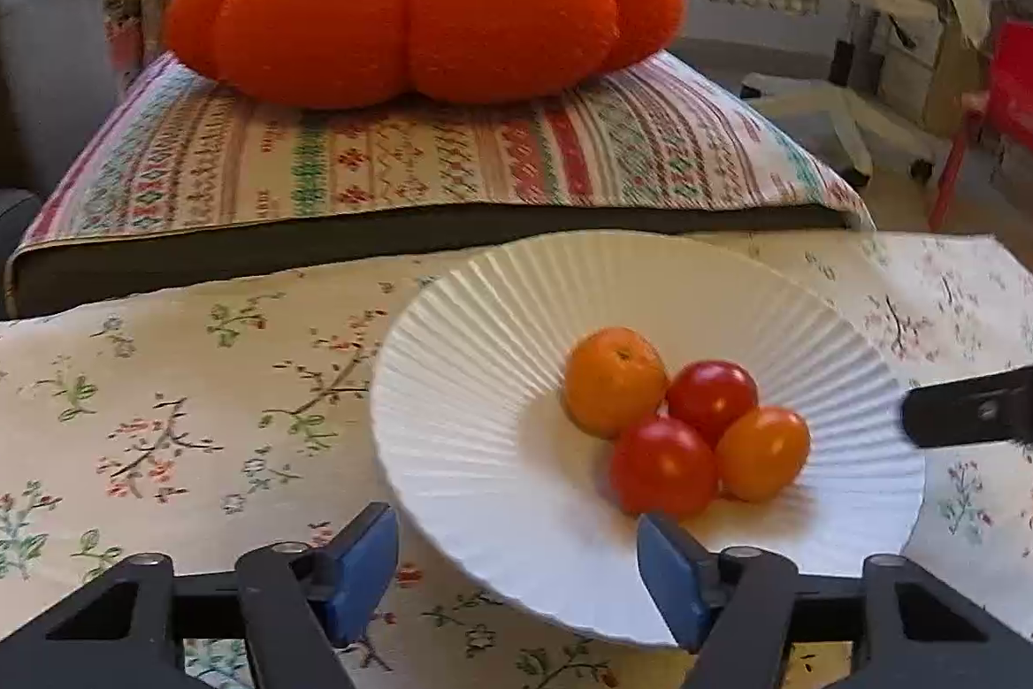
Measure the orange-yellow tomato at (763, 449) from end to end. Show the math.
Actual span: about 3.7 cm
Endpoints: (733, 499), (788, 409)
Span in the image = sqrt((788 - 733)^2 + (499 - 409)^2) = 105 px
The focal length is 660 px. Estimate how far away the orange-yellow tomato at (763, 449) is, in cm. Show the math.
Distance = focal length * actual span / span in the image = 660 * 3.7 / 105 = 23.3 cm
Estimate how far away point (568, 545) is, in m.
0.206
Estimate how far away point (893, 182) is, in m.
1.290
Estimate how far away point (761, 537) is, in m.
0.215
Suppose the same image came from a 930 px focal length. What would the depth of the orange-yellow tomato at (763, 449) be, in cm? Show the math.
Distance = focal length * actual span / span in the image = 930 * 3.7 / 105 = 32.8 cm
